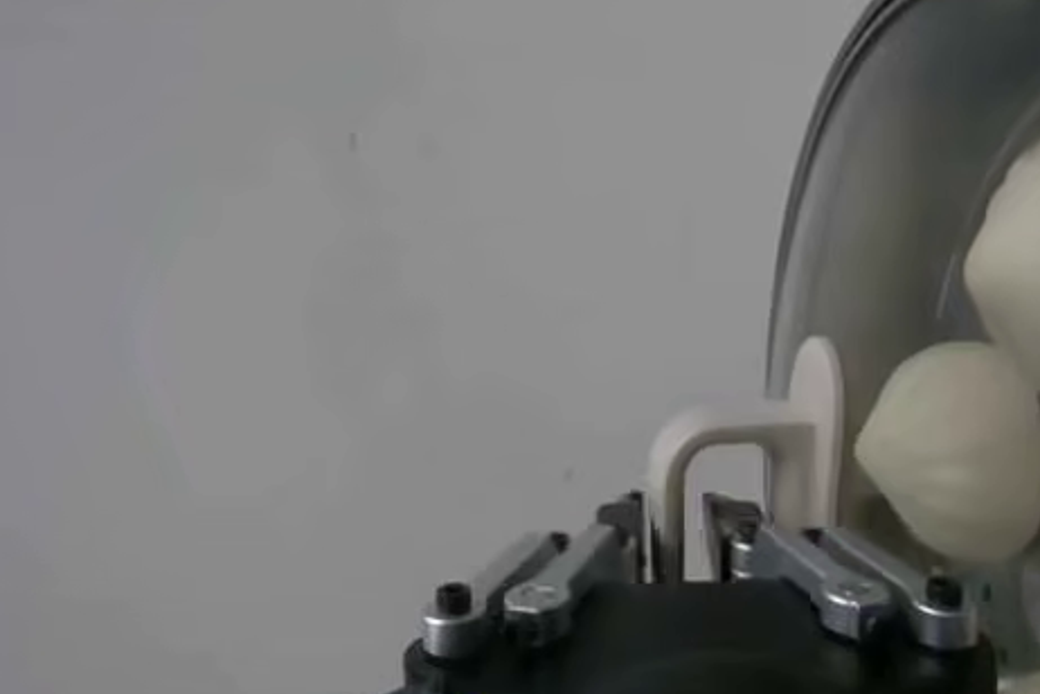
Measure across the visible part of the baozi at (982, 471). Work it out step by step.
Real span ≈ 6.7 cm
Edges: (894, 373), (1037, 532)
Span in pixels = √((1037 − 894)² + (532 − 373)²) = 214 px
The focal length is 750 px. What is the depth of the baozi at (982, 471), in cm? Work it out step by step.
Depth = focal length × real span / span in pixels = 750 × 6.7 / 214 = 23.5 cm
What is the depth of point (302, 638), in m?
0.514
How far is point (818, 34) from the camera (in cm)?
46.5
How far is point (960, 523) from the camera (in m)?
0.239
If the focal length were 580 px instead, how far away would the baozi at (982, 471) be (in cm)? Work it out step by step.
Depth = focal length × real span / span in pixels = 580 × 6.7 / 214 = 18.2 cm
